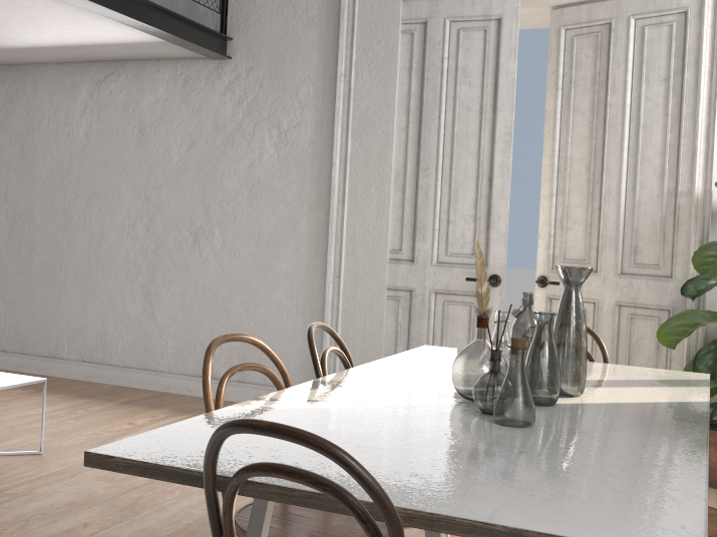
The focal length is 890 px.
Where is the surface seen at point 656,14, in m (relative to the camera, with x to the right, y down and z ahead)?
(1.81, -1.54, 5.41)

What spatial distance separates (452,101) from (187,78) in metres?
2.02

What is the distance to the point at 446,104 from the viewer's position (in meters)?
5.80

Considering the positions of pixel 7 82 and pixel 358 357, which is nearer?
pixel 358 357

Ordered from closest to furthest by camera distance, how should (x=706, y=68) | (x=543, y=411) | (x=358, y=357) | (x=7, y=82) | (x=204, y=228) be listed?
(x=543, y=411), (x=706, y=68), (x=358, y=357), (x=204, y=228), (x=7, y=82)

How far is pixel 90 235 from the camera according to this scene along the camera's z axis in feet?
22.3

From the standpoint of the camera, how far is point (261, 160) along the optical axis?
6.26 m

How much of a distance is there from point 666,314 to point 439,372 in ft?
9.33

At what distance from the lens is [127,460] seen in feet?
5.45

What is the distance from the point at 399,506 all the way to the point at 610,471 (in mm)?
536

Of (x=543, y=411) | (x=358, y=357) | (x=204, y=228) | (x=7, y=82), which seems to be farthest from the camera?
(x=7, y=82)

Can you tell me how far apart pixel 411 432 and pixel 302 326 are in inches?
163

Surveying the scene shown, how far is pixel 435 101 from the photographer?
5.81 metres

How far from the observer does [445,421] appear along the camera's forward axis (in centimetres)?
219

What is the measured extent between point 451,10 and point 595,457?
172 inches

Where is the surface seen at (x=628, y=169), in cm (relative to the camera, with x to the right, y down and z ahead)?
(167, -61, 554)

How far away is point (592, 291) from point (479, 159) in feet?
3.59

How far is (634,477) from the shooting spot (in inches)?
69.0

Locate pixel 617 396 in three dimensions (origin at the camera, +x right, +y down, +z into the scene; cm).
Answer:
(78, 38, 271)

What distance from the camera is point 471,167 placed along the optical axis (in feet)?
18.8

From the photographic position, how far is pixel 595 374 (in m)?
3.16

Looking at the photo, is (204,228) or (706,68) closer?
(706,68)

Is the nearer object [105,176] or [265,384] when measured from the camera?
[265,384]
